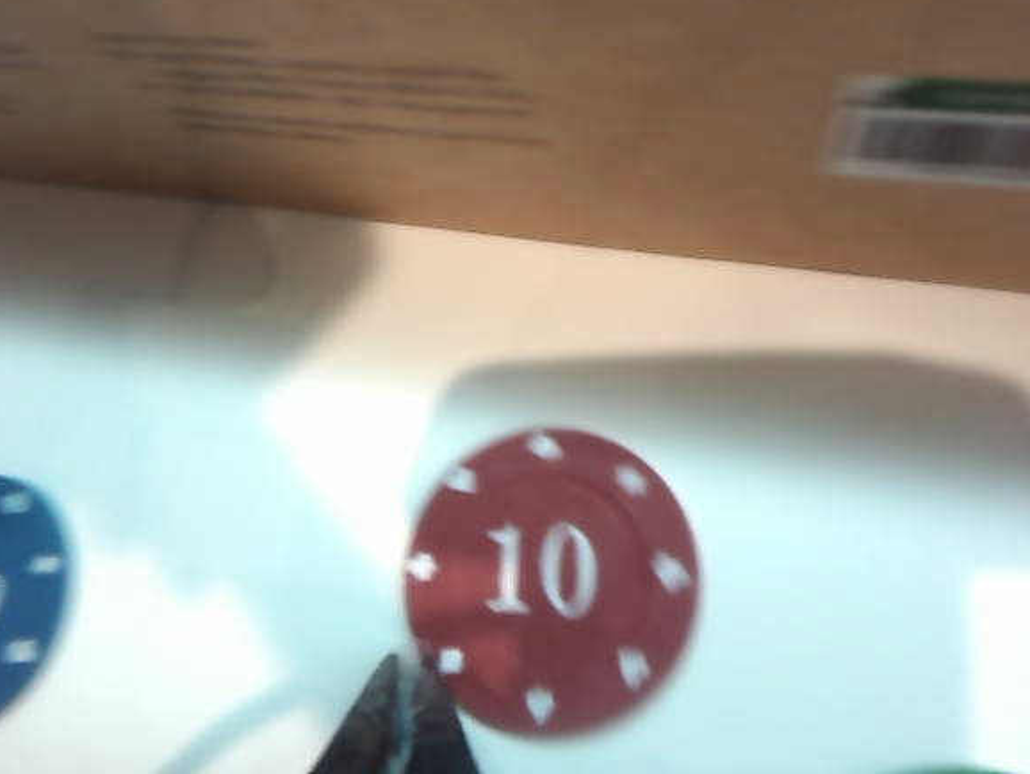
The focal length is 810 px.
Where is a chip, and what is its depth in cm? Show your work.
Position in the image: (553, 559)
Edge pixels: (471, 455), (635, 705)
Span in pixels = √((635 - 471)² + (705 - 455)²) = 299 px
Real span ≈ 3.7 cm
Distance from the camera = focal length · real span / span in pixels = 810 · 3.7 / 299 = 10.0 cm
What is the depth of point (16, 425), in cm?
13.3
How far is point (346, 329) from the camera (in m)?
0.123
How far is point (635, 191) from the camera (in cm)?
9.9
